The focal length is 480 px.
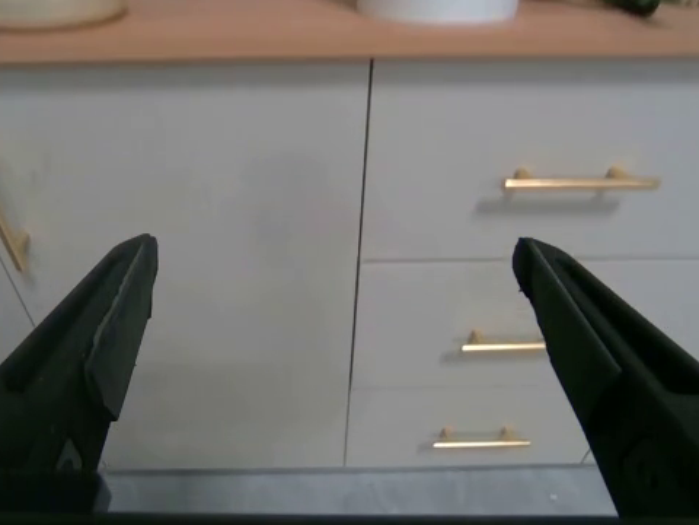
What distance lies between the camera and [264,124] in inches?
16.10

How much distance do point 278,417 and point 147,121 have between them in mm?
460

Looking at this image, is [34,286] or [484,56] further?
[34,286]

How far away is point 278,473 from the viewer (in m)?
0.85

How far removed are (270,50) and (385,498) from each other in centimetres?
75.4

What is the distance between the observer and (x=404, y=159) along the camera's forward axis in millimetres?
444

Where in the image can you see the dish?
(44, 12)

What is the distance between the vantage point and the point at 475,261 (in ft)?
1.73

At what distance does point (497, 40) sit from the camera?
37.8cm

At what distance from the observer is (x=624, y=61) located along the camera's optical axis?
0.41 metres

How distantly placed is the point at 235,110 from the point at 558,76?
270mm

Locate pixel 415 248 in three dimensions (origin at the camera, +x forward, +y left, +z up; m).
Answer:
(0.509, -0.068, 0.014)

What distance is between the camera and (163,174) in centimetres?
43.0

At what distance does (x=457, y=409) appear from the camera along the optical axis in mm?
695

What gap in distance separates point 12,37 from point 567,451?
88.4 centimetres

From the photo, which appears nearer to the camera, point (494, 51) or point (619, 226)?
point (494, 51)

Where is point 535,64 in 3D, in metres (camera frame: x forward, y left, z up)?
(0.400, -0.149, 0.160)

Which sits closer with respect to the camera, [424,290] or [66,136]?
[66,136]
